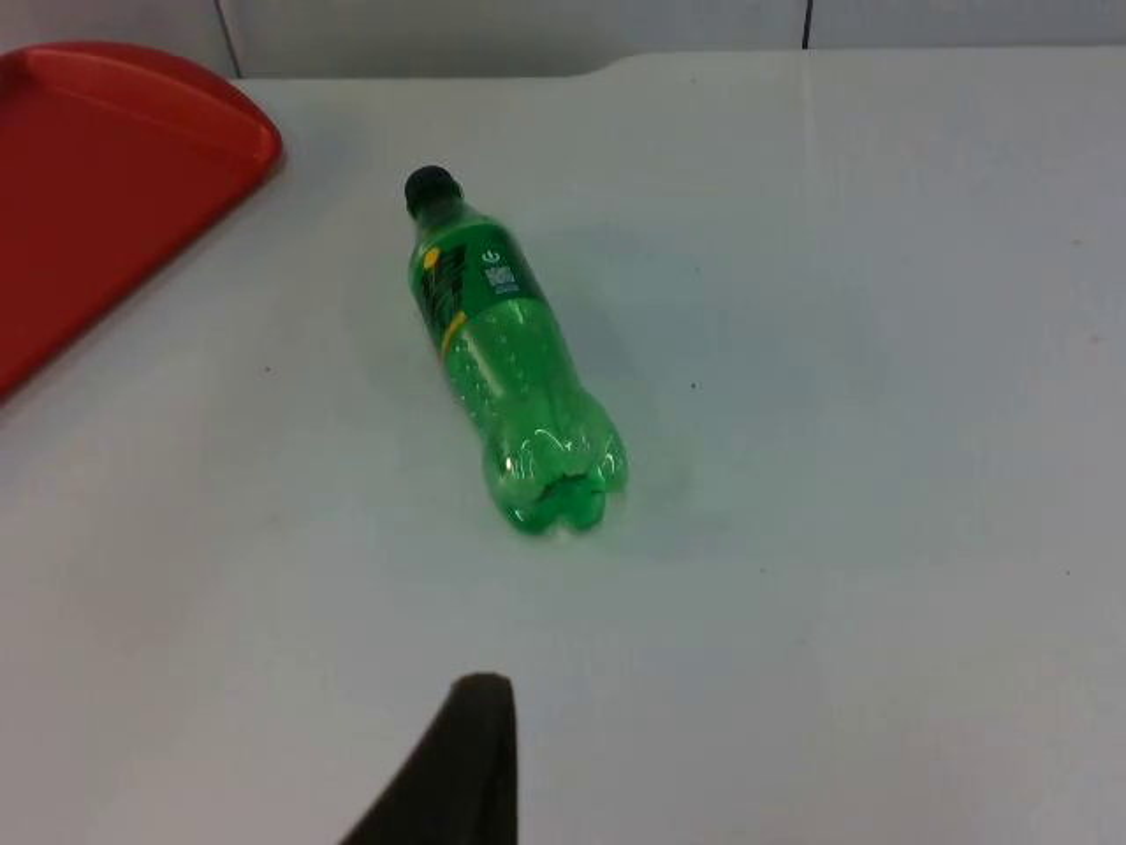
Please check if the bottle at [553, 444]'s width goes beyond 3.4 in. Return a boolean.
false

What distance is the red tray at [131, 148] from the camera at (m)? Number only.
0.678

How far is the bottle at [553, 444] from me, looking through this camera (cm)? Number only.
44.9

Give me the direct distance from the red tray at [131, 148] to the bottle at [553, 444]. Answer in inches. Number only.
15.7

